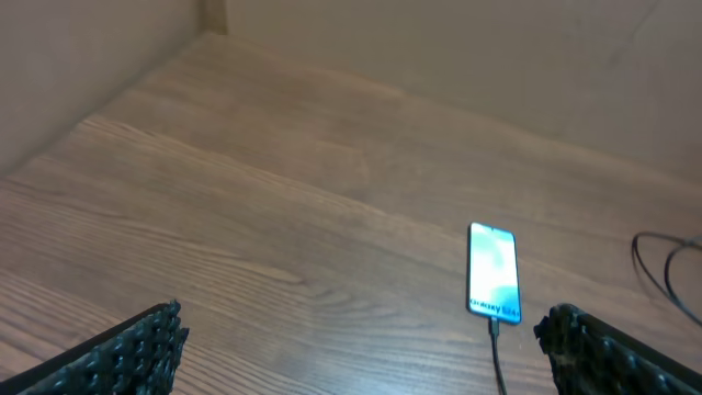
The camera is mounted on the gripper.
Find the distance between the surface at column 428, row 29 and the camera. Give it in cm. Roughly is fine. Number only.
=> 73
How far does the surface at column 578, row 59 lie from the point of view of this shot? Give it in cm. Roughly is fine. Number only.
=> 70
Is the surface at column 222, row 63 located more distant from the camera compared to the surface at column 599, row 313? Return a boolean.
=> true
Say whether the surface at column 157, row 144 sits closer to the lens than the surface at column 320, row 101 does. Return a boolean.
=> true
